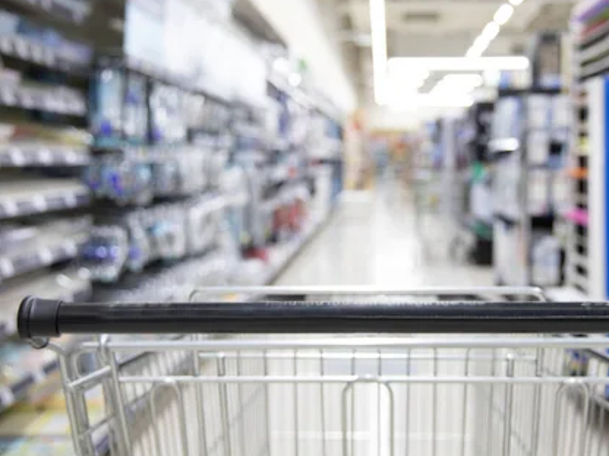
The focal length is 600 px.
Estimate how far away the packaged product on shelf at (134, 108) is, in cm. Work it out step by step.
Edges: (135, 73), (135, 144)
Real size ≈ 36.4 cm
Apparent size = 144 - 73 = 71 px
Depth = focal length · real size / apparent size = 600 · 36.4 / 71 = 307.6 cm
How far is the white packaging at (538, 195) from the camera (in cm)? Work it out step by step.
Edges: (537, 168), (537, 215)
Real size ≈ 40.1 cm
Apparent size = 215 - 168 = 47 px
Depth = focal length · real size / apparent size = 600 · 40.1 / 47 = 511.9 cm
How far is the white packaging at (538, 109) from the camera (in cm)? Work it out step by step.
Edges: (538, 94), (538, 129)
Real size ≈ 28.9 cm
Apparent size = 129 - 94 = 35 px
Depth = focal length · real size / apparent size = 600 · 28.9 / 35 = 495.4 cm
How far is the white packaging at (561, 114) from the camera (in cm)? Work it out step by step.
Edges: (559, 95), (560, 128)
Real size ≈ 28.0 cm
Apparent size = √((560 - 559)² + (128 - 95)²) = 33 px
Depth = focal length · real size / apparent size = 600 · 28.0 / 33 = 509.1 cm
